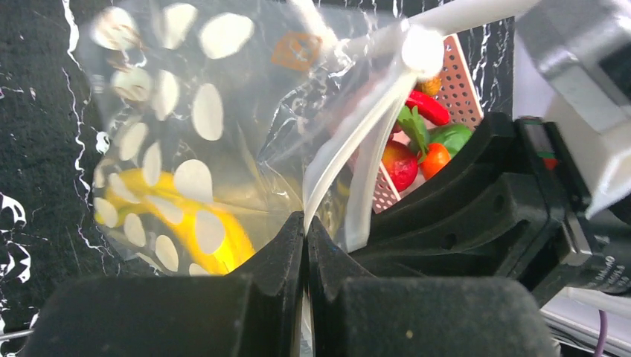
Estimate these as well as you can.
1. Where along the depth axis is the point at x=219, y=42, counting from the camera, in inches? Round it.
13 in.
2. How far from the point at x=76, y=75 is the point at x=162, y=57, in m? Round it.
0.08 m.
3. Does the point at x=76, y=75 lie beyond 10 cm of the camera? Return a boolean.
True
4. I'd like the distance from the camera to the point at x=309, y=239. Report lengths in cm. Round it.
11 cm.
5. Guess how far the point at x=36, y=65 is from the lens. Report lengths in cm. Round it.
27 cm.
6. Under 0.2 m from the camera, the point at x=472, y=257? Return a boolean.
True
